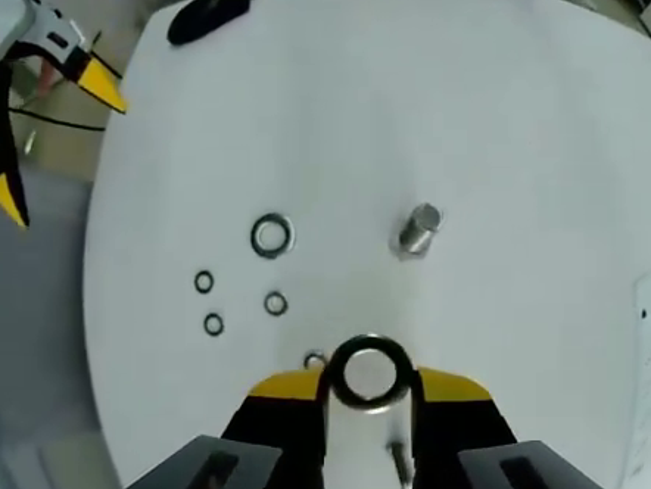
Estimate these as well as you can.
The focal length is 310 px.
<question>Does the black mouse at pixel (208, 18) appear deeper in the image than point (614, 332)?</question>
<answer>Yes.</answer>
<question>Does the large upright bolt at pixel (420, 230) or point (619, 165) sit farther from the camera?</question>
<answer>point (619, 165)</answer>
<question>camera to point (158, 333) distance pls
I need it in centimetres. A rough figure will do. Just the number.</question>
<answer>24</answer>
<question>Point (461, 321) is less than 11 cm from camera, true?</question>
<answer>No.</answer>
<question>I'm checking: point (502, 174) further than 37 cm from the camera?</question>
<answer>No.</answer>
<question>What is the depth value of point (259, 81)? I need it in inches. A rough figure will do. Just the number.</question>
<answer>11</answer>
